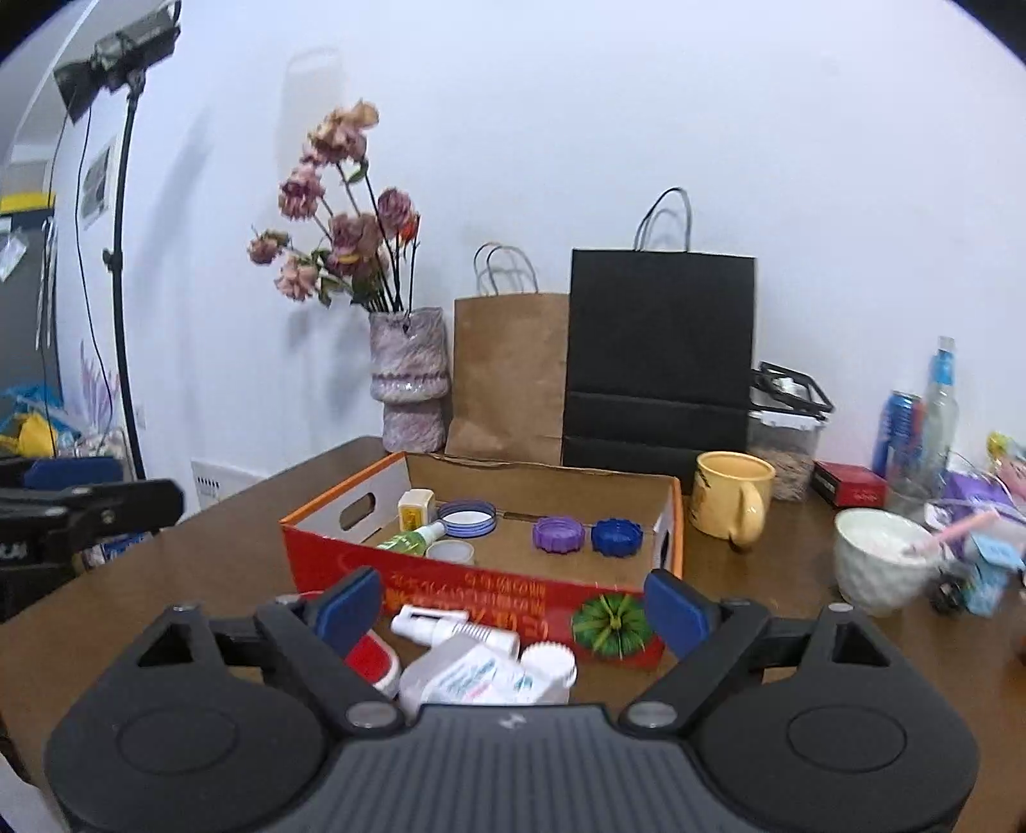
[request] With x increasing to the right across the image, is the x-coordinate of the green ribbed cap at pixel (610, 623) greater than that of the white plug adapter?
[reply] Yes.
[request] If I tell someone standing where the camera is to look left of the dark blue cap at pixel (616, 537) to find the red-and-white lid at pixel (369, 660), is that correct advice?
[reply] Yes.
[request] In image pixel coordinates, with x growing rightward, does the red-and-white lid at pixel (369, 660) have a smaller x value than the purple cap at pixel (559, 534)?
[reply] Yes.
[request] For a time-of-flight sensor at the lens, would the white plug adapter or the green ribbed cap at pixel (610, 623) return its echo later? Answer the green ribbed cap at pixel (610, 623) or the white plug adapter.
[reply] The white plug adapter.
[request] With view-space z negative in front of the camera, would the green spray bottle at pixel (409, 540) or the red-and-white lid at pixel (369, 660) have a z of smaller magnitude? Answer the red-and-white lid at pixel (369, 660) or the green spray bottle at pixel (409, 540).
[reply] The red-and-white lid.
